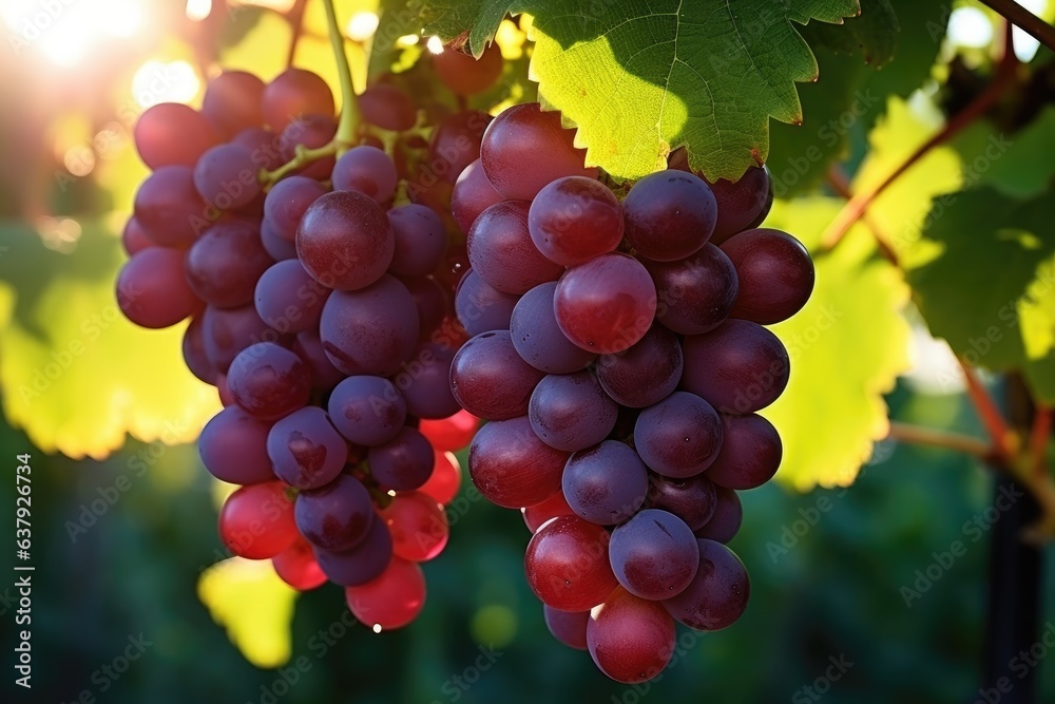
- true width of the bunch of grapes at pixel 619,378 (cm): 6
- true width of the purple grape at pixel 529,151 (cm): 2
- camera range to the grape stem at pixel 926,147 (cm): 42
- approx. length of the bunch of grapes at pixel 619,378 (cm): 11
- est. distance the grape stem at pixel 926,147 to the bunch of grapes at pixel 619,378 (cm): 18
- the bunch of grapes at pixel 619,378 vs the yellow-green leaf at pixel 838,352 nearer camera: bunch of grapes
